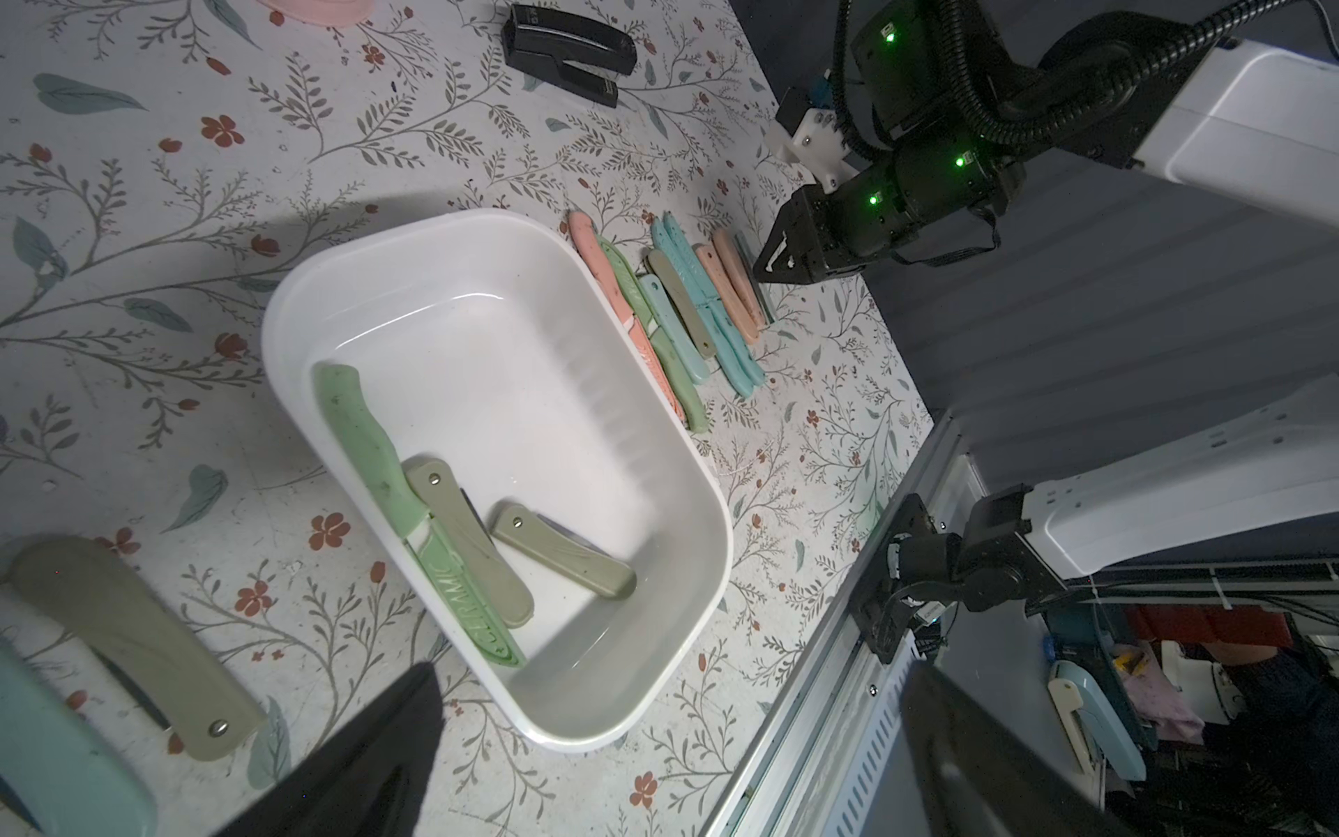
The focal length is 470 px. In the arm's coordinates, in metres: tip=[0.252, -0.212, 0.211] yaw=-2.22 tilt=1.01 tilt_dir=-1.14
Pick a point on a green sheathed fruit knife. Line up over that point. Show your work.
Green sheathed fruit knife: at (377, 463)
Going straight down, the gripper lands at: (475, 650)
Offset right in the image ≈ -0.045 m
Offset up in the image ≈ 0.081 m
Image right, in the arm's axes = (cos(yaw), sin(yaw)) = (cos(-2.22), sin(-2.22)) = (-0.605, -0.797)
Image up, in the arm's axes = (-sin(yaw), cos(yaw)) = (0.797, -0.605)
Move = offset right · image right + offset up · image up = -0.045 · (-0.605, -0.797) + 0.081 · (0.797, -0.605) = (0.092, -0.013) m
Goal = tip + move = (0.252, -0.212) + (0.092, -0.013) = (0.344, -0.225) m
Distance to move = √(0.092² + (-0.013)²) = 0.093 m
Lined up before moving (within 0.02 m)? 0.093 ≥ 0.02, so no
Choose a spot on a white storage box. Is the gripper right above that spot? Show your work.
White storage box: at (508, 340)
Going straight down, the gripper lands at: (475, 650)
Offset right in the image ≈ 0.013 m
Offset up in the image ≈ 0.171 m
Image right, in the arm's axes = (cos(yaw), sin(yaw)) = (cos(-2.22), sin(-2.22)) = (-0.605, -0.797)
Image up, in the arm's axes = (-sin(yaw), cos(yaw)) = (0.797, -0.605)
Move = offset right · image right + offset up · image up = 0.013 · (-0.605, -0.797) + 0.171 · (0.797, -0.605) = (0.128, -0.114) m
Goal = tip + move = (0.252, -0.212) + (0.128, -0.114) = (0.380, -0.326) m
Distance to move = √(0.128² + (-0.114)²) = 0.171 m
Lined up (within 0.02 m)? 0.171 ≥ 0.02, so no
